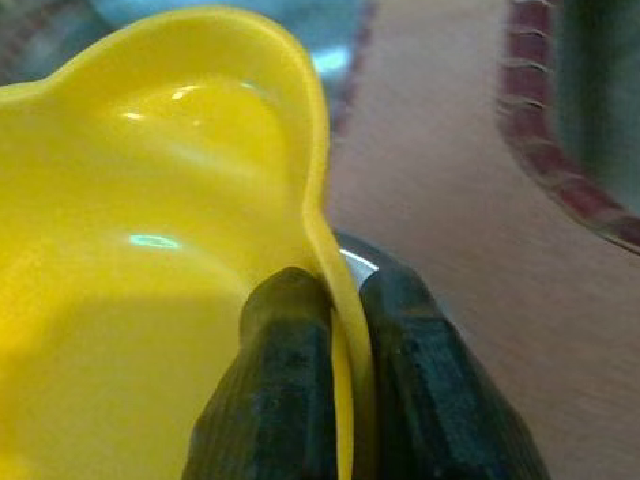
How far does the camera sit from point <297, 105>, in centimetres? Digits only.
10.5
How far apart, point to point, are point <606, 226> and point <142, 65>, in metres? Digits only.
0.130
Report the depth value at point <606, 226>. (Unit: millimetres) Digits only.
158
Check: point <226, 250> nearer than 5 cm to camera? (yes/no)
No.
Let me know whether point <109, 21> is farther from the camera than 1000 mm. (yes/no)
No.
